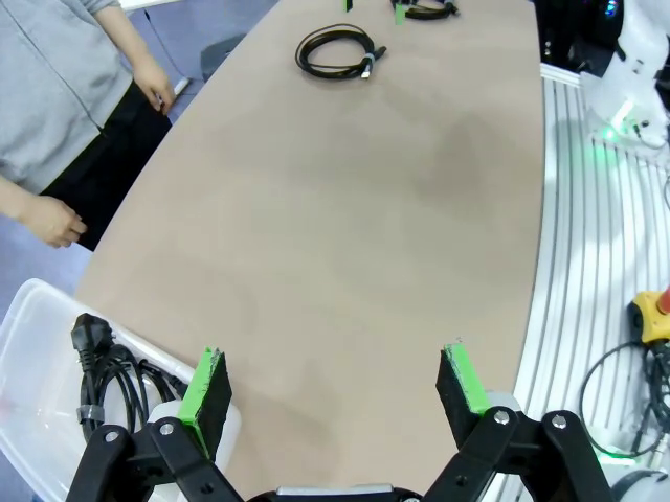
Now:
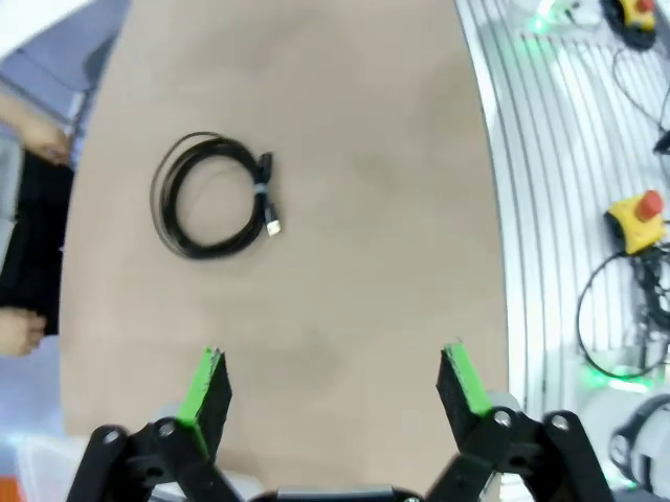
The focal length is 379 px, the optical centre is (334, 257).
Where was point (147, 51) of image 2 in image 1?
[280, 45]
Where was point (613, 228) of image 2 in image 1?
[633, 318]
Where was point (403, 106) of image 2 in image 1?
[480, 148]
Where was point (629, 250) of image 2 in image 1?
[645, 338]
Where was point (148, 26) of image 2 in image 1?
[287, 27]
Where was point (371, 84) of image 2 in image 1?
[459, 125]
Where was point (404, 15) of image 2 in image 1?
[500, 85]
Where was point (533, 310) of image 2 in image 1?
[543, 369]
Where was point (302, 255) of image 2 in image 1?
[361, 231]
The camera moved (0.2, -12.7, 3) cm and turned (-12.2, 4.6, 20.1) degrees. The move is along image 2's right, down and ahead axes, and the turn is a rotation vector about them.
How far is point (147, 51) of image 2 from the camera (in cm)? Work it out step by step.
In image 1: (280, 45)
Lens distortion: too large to triangulate
Depth by eye ~ 52.2 cm
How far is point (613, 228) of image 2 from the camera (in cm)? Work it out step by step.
In image 1: (633, 318)
Lens distortion: too large to triangulate
Depth by eye ~ 48.2 cm
